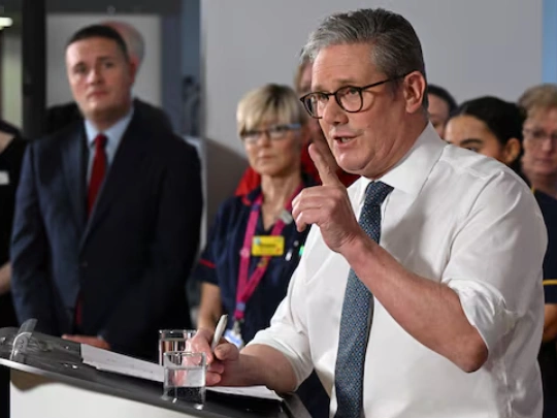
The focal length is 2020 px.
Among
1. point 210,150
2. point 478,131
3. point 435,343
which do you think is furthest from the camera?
point 210,150

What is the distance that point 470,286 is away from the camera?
3434mm

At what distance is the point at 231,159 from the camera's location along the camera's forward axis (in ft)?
27.1

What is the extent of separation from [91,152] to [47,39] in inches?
45.1

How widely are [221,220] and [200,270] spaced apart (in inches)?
9.6

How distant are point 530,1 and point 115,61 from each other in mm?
1707

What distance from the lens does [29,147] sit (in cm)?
817

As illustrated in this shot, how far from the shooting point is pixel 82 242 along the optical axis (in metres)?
7.80

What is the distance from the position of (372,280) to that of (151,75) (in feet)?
18.6

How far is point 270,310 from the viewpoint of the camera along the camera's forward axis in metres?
7.09

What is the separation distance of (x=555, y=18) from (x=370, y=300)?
4382 mm

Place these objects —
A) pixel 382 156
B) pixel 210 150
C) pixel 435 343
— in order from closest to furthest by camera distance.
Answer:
pixel 435 343
pixel 382 156
pixel 210 150

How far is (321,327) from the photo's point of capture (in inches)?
160

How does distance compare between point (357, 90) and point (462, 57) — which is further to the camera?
point (462, 57)

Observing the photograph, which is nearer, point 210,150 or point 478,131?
point 478,131

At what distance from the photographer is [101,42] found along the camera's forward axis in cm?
823

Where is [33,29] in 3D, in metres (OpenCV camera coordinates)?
(-1.12, -0.82, 9.20)

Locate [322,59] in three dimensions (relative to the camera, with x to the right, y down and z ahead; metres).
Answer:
(0.09, -0.29, 3.94)

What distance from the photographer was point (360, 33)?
12.8ft

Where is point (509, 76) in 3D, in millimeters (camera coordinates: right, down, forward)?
(905, -519, 7916)

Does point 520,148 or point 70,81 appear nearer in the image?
point 520,148

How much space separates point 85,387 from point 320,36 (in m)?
1.19

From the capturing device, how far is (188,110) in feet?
29.0
